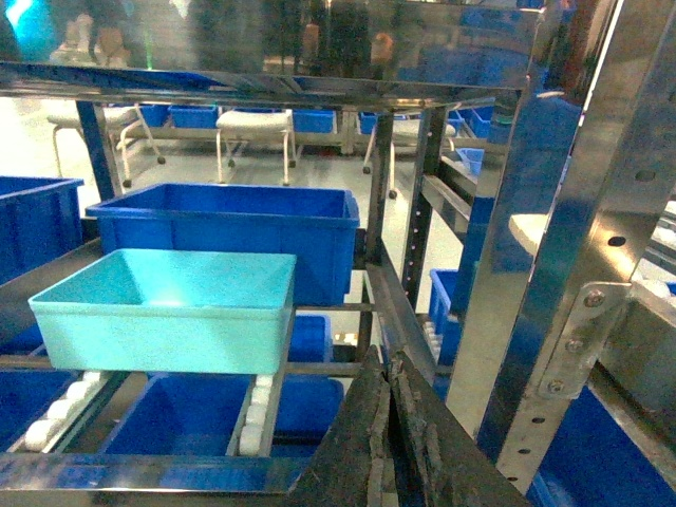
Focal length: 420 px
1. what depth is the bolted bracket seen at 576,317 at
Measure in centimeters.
33.7
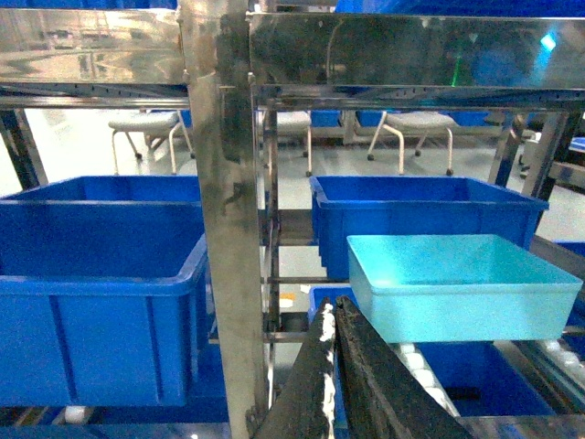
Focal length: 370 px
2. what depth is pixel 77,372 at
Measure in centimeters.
42.0
